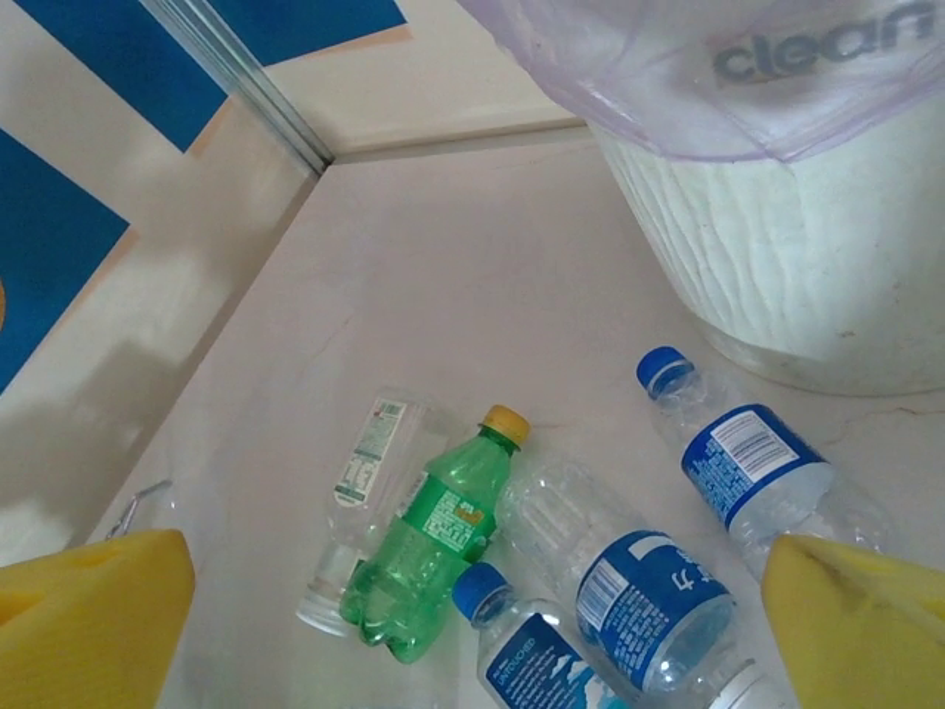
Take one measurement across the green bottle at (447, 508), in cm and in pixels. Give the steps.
Physical size ≈ 15.7 cm
Edge pixels: (373, 645), (504, 406)
Size in pixels = √((504 - 373)² + (645 - 406)²) = 273 px
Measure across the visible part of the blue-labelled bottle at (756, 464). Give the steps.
Physical size ≈ 5.3 cm
Edge pixels: (715, 512), (788, 428)
Size in pixels = √((788 - 715)² + (512 - 428)²) = 111 px
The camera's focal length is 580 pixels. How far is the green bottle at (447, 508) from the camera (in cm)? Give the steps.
Distance = focal length × physical size / size in pixels = 580 × 15.7 / 273 = 33.4 cm
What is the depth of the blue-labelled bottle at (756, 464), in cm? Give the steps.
Distance = focal length × physical size / size in pixels = 580 × 5.3 / 111 = 27.7 cm
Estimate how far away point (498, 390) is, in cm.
43.7
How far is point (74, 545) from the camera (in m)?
0.650
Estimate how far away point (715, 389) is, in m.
0.339
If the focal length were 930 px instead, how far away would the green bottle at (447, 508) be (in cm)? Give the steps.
Distance = focal length × physical size / size in pixels = 930 × 15.7 / 273 = 53.5 cm
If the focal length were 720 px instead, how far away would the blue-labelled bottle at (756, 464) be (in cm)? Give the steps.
Distance = focal length × physical size / size in pixels = 720 × 5.3 / 111 = 34.4 cm
